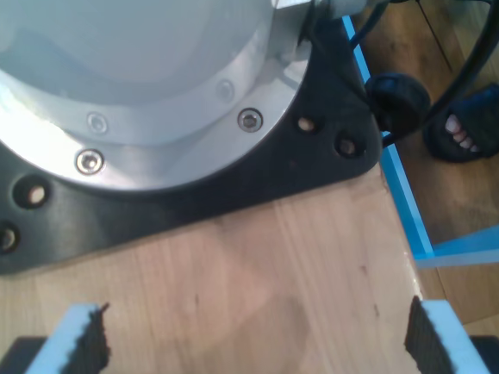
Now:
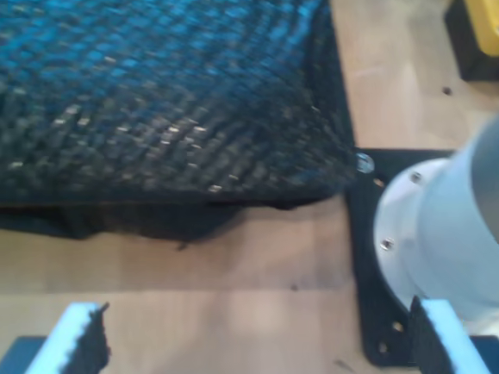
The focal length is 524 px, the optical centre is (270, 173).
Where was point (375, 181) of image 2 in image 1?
out of view
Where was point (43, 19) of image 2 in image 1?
out of view
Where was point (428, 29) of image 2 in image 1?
out of view
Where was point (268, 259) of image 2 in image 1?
out of view
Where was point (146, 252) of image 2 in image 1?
out of view
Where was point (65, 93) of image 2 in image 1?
out of view
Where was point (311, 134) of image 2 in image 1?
out of view
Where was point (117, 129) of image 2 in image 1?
out of view
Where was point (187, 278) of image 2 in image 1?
out of view
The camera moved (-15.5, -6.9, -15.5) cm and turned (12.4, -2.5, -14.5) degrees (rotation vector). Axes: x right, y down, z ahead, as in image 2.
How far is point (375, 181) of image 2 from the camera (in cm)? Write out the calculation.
In image 1: out of view, so can't triangulate
Estimated depth ≈ 36.4 cm
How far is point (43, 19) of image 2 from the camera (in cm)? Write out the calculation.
In image 1: out of view, so can't triangulate
Estimated depth ≈ 28.2 cm
